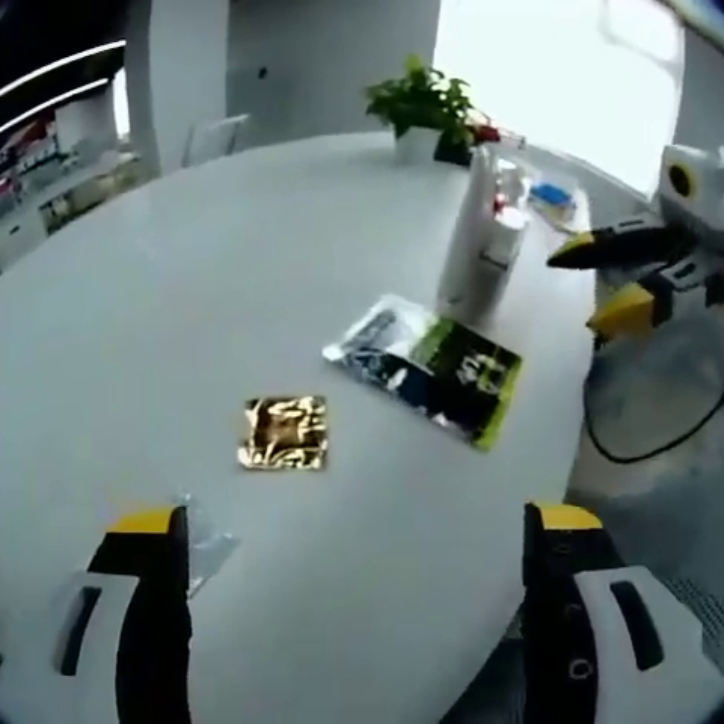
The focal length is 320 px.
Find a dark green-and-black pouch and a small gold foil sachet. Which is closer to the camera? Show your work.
Dark green-and-black pouch: at (430, 368), depth ≈ 27.2 cm
Small gold foil sachet: at (282, 433), depth ≈ 23.0 cm
Depths: 23.0 < 27.2
Answer: small gold foil sachet
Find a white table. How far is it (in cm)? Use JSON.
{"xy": [131, 347], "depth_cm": 28.1}
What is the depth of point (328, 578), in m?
0.17
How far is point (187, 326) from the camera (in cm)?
30.2
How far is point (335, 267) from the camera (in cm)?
37.6
